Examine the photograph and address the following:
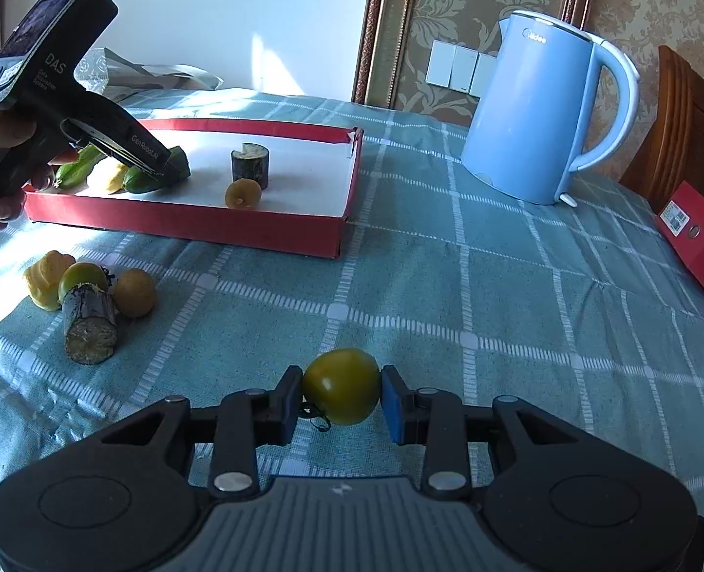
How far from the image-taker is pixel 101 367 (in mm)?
171

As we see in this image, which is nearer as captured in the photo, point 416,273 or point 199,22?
point 416,273

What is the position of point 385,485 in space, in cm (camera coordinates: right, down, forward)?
(0.6, 3.5, 5.6)

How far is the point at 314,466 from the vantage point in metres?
0.158

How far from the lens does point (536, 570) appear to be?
0.034 meters

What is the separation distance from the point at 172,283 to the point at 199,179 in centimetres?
14.4

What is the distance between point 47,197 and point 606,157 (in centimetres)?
57.8

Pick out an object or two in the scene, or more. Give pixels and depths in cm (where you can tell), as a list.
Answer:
- bench (441, 265): 28.1 cm
- box lid (227, 228): 24.7 cm
- wooden chair (680, 124)

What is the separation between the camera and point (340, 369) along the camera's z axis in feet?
0.435

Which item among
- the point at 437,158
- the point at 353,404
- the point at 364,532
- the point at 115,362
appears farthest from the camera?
the point at 437,158

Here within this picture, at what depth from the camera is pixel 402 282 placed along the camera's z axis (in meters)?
0.261

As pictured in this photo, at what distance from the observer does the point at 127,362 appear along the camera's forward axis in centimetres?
17.7

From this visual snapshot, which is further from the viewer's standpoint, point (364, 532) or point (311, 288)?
point (311, 288)

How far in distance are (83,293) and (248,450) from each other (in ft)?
0.549

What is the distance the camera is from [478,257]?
295 mm

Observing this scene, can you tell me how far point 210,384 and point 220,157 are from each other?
0.886 ft

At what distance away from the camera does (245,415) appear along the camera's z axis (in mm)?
81

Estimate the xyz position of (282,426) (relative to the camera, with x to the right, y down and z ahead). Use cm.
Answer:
(-1.8, 3.7, 8.9)
